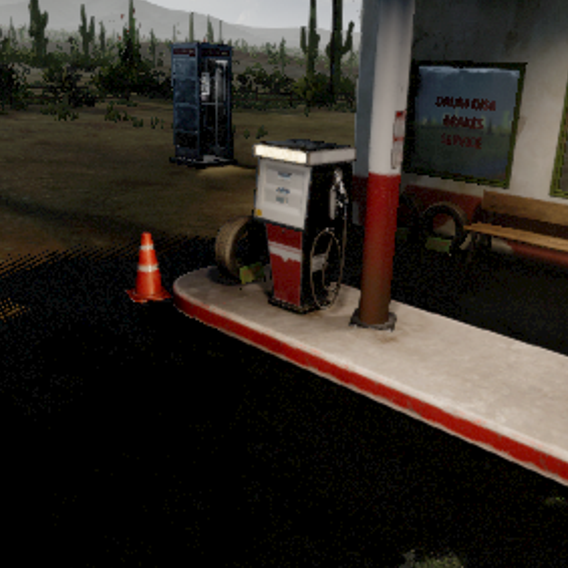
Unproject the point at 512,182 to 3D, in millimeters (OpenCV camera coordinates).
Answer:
(3070, -1343, 8453)

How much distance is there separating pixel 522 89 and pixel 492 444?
5.48 m

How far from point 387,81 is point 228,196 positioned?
7.39 m

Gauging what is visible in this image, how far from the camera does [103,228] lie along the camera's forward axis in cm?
968

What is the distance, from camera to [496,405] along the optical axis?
447cm

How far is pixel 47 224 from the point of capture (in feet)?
32.0

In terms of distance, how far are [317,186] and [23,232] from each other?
5.45 m

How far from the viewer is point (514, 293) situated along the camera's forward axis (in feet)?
24.3

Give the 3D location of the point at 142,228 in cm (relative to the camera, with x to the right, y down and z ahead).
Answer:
(-208, -80, 975)

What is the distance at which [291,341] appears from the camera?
551 cm

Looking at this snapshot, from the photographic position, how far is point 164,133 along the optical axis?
21496mm

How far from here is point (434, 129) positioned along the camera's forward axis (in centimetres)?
919

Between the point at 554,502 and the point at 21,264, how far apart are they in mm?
6611

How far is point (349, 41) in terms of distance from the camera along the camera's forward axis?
48.5 metres

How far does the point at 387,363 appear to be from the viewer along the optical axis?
200 inches

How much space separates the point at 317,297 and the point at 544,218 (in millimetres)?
3663

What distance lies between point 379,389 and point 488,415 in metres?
0.87

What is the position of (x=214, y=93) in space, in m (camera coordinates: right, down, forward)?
(-1.62, -4.55, 15.76)
